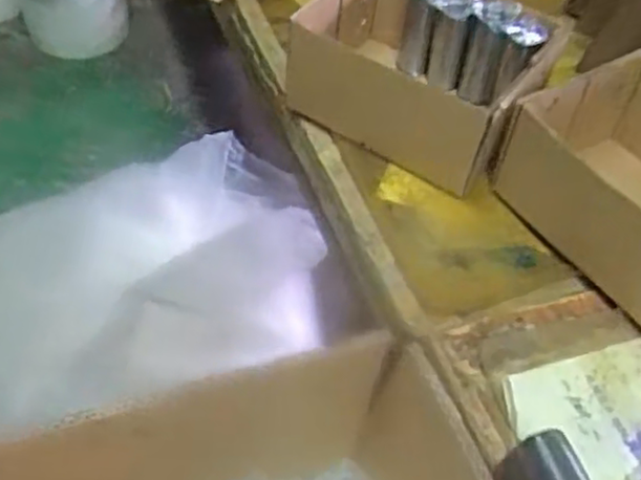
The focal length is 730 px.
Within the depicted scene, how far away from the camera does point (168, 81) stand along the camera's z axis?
203.6cm

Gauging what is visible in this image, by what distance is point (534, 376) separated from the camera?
520 millimetres

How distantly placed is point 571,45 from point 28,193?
1.38m

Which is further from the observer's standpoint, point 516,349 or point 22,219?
point 22,219

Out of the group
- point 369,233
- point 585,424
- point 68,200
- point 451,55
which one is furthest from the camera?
point 68,200

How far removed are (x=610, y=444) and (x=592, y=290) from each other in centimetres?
12.7

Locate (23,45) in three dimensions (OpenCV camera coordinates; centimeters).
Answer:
(-87.9, -57.6, 214.8)

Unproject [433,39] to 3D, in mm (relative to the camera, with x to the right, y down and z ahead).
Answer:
(113, -201, 740)

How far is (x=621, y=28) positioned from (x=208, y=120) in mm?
1313

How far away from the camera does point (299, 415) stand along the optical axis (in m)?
0.45

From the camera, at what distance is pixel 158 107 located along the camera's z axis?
2.01 m

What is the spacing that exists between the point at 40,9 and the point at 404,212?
1.73 m

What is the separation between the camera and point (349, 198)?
0.62 meters

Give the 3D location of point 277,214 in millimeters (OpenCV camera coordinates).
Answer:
(-86, -51, 1458)

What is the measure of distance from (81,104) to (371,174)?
1.60 m

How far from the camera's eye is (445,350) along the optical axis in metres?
0.53

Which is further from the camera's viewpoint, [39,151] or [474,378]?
[39,151]

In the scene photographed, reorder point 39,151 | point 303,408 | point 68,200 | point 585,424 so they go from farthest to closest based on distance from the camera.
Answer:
point 39,151, point 68,200, point 585,424, point 303,408

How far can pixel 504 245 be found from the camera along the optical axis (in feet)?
1.97

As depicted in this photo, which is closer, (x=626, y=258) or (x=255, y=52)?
(x=626, y=258)

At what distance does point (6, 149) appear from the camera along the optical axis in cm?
181.0

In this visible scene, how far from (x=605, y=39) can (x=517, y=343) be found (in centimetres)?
35.5

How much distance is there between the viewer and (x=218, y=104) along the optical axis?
1890 millimetres
